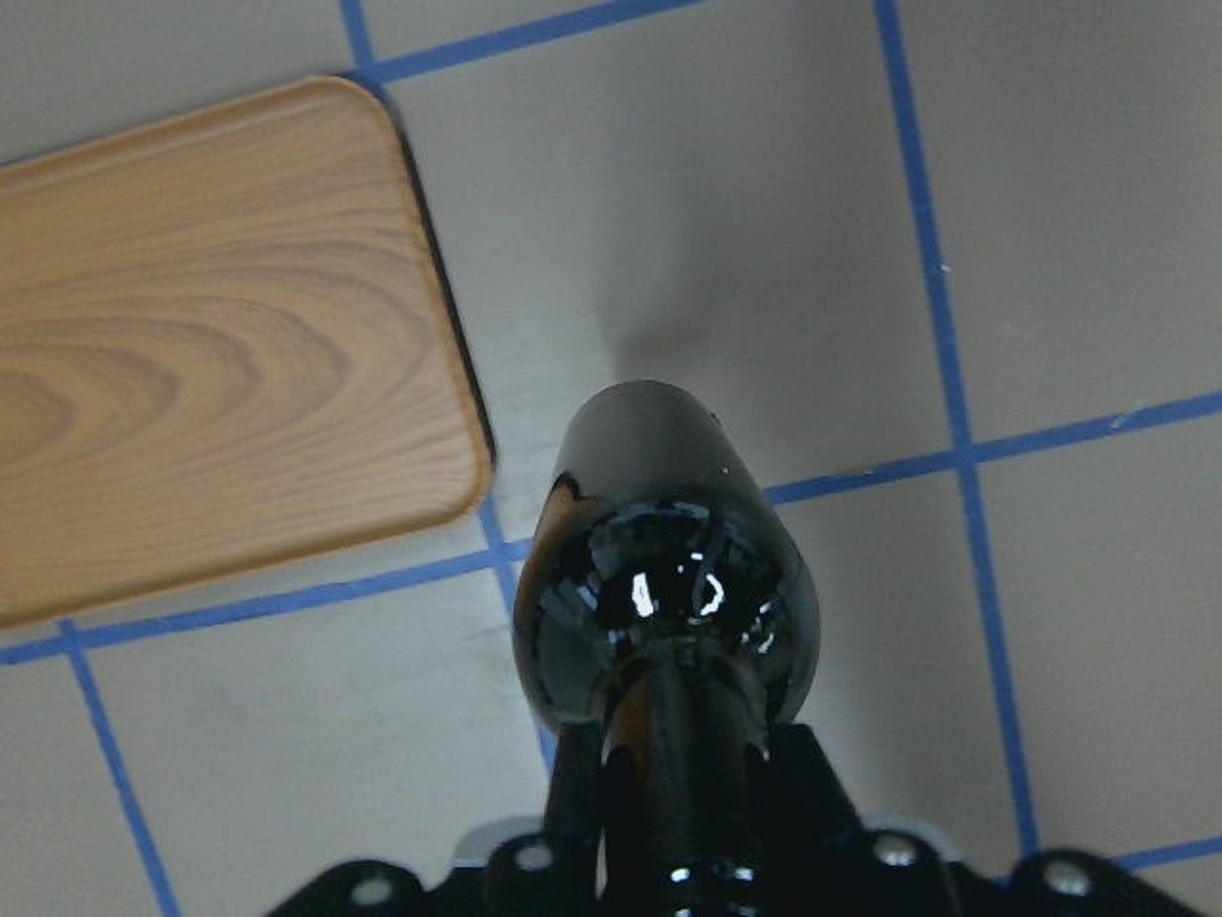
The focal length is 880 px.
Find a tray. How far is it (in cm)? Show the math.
Location: (193, 365)
Edges: (149, 125), (255, 567)
Span in the image = √((255 - 149)² + (567 - 125)²) = 455 px
Real span ≈ 22.7 cm
Distance = focal length × real span / span in the image = 880 × 22.7 / 455 = 43.9 cm
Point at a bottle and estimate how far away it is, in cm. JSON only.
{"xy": [659, 575], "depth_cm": 19.1}
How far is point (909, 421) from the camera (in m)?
0.438
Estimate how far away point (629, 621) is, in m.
0.188
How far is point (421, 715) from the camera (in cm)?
48.2
